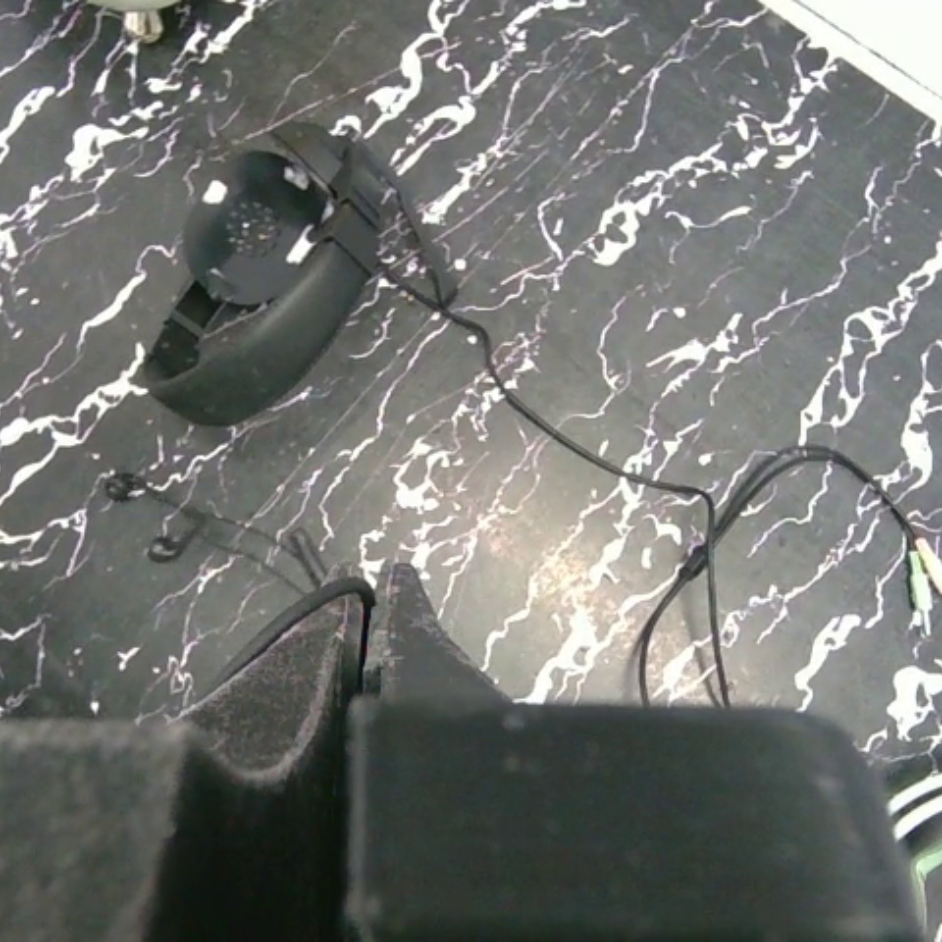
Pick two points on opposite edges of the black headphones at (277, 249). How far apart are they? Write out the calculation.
Actual size ≈ 17.2 cm
Edge pixels: (172, 408), (352, 139)
Size in pixels = √((352 - 172)² + (408 - 139)²) = 324 px
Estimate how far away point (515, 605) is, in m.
0.497
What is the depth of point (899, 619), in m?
0.479
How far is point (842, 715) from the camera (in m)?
0.474
